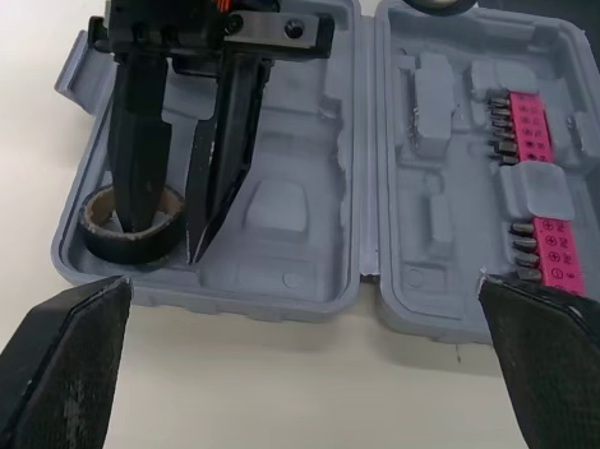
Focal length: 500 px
[request] Please report the distance between the lens and the open tool case at (238, 299). Tell me briefly.
[reply] Roughly 18.7 cm.
[request] Checking: how far is the pink bit rack at (529, 126) from my camera right now? Answer in a sentence.
[reply] The camera is 25.5 cm from the pink bit rack at (529, 126).
[request] whats closer to the camera the surface at (462, 314) or the surface at (203, 162)
Answer in a sentence.
[reply] The surface at (203, 162) is closer to the camera.
[request] How far from the camera would you say the surface at (247, 226) is? Tell me briefly.
[reply] Close to 21.8 cm.
[request] I need to know: is the surface at (129, 70) over 13 cm from the camera?
[reply] yes
[request] Quick one: the surface at (266, 362) nearer the lens than the surface at (535, 158)?
[reply] yes
[request] How much distance separates the camera from the surface at (466, 106)? Answer in a sentence.
[reply] I'd say 26.8 cm.
